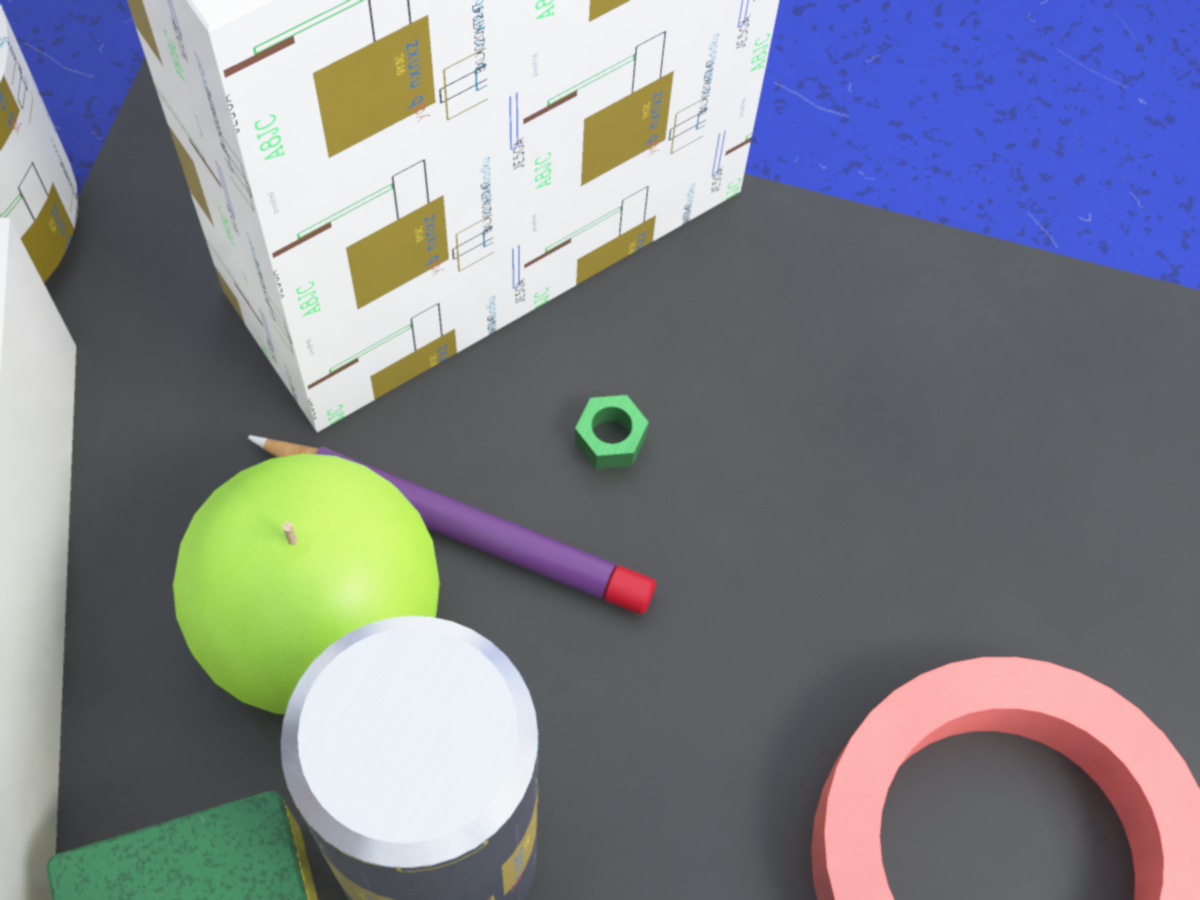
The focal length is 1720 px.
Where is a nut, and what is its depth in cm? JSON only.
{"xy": [616, 413], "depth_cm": 52.7}
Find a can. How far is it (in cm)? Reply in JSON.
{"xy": [416, 763], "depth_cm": 35.1}
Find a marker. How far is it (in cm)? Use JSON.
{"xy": [506, 538], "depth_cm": 50.3}
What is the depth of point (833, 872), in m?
0.454
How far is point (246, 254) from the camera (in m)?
0.462
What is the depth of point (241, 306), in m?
0.526
